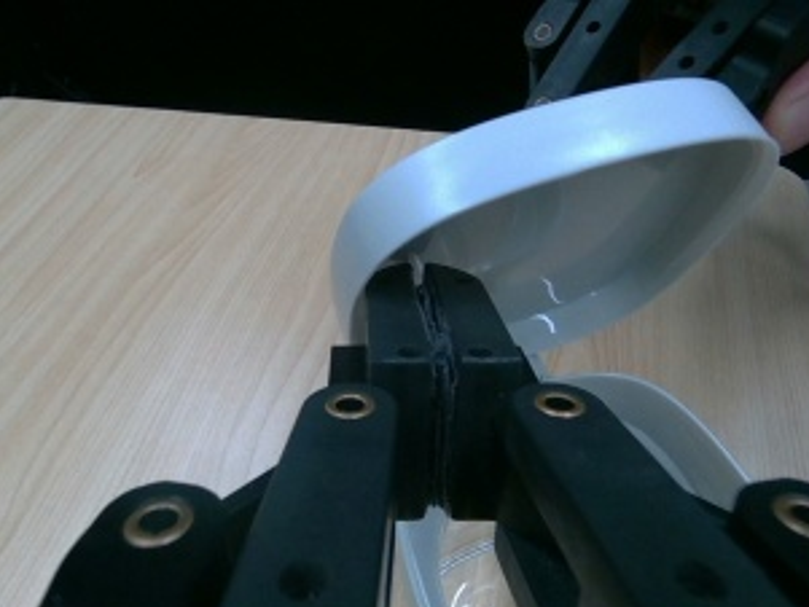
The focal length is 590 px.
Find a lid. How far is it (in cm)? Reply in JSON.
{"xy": [571, 200], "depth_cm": 16.1}
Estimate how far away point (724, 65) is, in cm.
16.5
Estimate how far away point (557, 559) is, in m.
0.07
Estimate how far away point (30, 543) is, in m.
0.24
